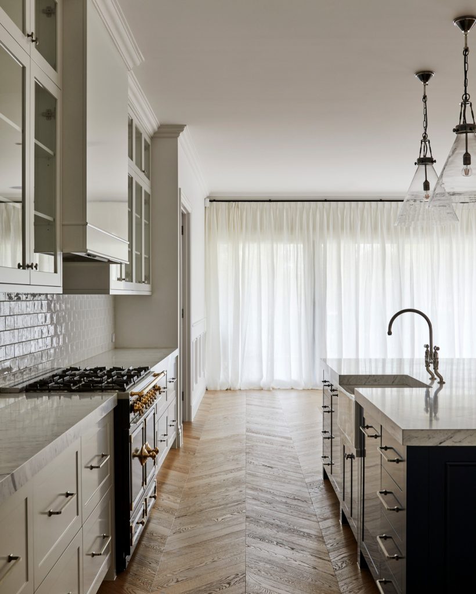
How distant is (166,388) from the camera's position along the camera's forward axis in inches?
148

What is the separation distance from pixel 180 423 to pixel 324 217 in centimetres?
388

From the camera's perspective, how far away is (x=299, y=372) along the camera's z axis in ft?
24.3

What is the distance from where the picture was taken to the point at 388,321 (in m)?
7.47

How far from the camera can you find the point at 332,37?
2.92 metres

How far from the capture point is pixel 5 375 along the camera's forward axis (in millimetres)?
2475

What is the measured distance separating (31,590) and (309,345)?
20.0ft

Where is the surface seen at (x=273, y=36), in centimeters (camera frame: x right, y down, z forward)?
(19, -140, 291)

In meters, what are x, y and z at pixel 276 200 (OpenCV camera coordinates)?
(0.53, -1.34, 7.48)

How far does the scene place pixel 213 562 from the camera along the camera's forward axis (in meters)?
2.67

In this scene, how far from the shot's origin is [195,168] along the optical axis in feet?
19.2

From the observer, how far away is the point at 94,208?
2479 millimetres

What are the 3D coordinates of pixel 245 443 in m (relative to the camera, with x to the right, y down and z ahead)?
(0.07, 1.29, 4.75)

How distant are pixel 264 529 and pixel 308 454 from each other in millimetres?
1500

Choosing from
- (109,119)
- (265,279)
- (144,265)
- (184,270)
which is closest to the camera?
(109,119)

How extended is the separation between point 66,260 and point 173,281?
1.64 metres

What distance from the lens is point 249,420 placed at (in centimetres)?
558

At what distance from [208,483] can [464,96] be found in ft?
9.41

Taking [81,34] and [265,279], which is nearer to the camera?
[81,34]

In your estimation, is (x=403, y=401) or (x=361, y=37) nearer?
(x=403, y=401)

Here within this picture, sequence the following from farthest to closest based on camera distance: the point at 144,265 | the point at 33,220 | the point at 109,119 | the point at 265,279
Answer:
the point at 265,279, the point at 144,265, the point at 109,119, the point at 33,220

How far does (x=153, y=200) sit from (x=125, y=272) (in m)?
1.17

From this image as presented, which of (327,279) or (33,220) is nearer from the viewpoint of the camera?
(33,220)
